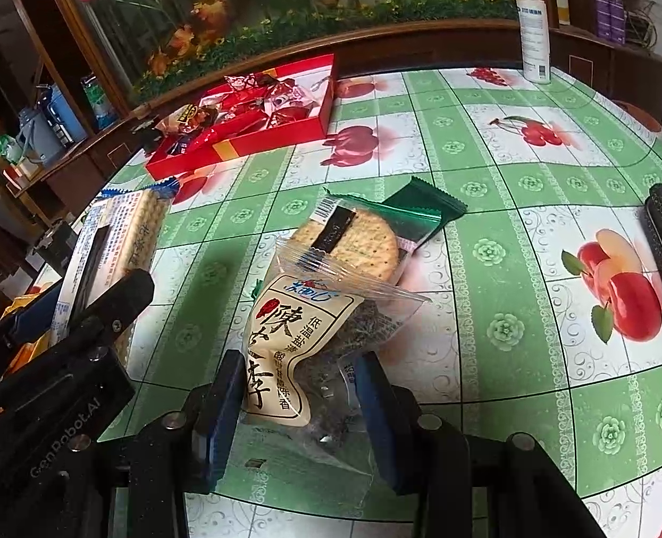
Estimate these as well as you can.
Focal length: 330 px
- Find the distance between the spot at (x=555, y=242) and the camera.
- 0.186 meters
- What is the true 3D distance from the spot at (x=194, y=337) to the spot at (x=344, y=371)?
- 0.137 meters
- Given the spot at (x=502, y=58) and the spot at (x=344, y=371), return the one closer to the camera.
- The spot at (x=344, y=371)
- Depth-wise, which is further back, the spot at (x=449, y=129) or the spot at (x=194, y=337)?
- The spot at (x=449, y=129)
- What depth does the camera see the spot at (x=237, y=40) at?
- 0.986 meters
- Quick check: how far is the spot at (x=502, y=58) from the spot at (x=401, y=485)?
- 1.316 meters
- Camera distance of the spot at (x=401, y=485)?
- 0.064 meters
